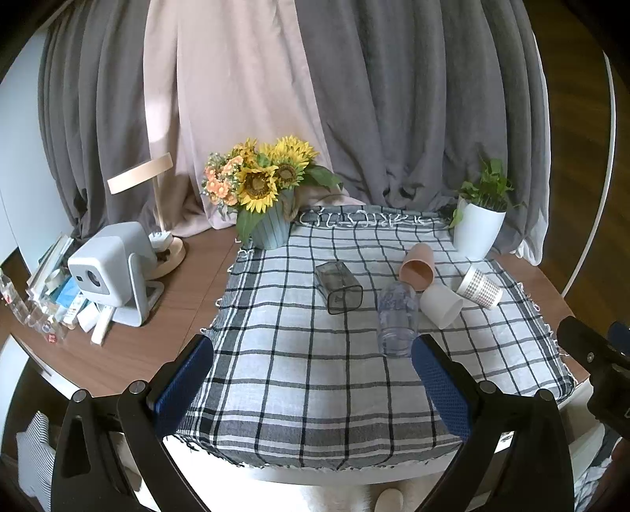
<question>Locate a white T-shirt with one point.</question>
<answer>I can't spot any white T-shirt.</answer>
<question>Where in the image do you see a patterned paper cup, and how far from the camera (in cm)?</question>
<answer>column 480, row 286, 39.5 cm</answer>
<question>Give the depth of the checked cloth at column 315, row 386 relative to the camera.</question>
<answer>approx. 31.9 cm</answer>
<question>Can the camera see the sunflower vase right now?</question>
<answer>yes</answer>
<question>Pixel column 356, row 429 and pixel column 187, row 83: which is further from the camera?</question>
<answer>pixel column 187, row 83</answer>
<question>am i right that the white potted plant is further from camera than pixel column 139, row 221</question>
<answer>no</answer>
